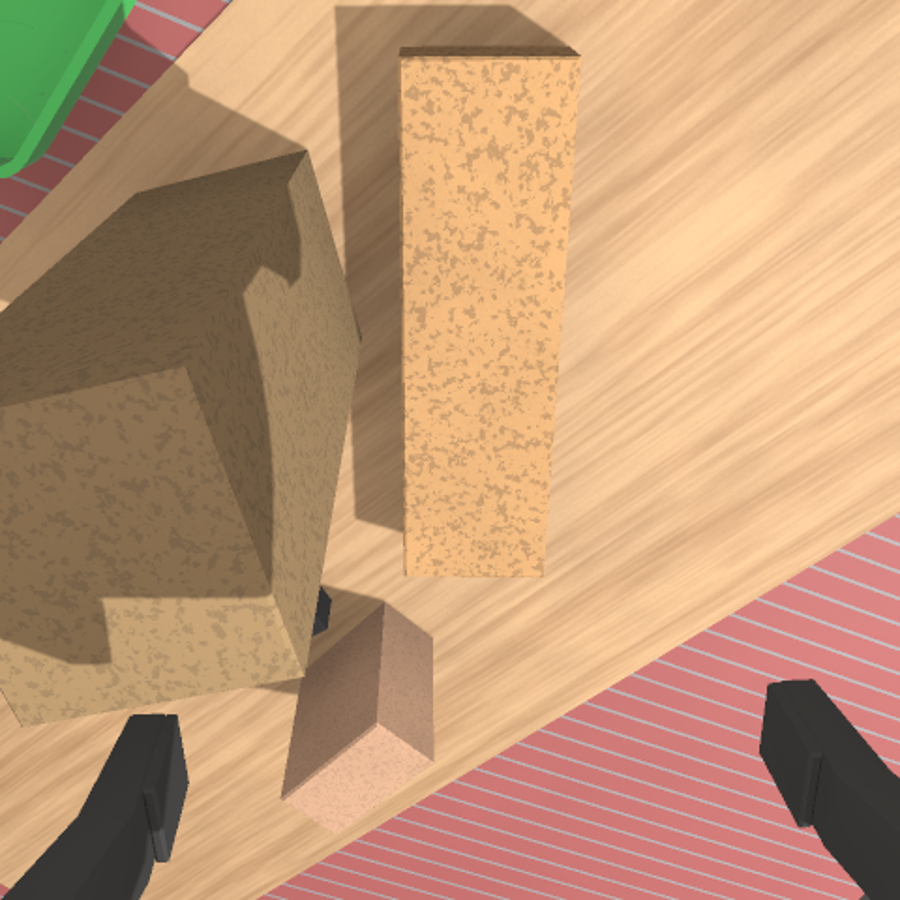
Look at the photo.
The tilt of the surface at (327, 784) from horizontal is 0 deg.
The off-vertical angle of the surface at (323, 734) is 0 deg.
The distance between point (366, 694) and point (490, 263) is 136 mm.
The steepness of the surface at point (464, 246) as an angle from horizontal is 0 deg.
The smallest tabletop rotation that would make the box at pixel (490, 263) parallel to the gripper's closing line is 88 deg.
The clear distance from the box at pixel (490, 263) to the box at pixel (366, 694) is 28 mm.
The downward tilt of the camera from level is 62 deg.
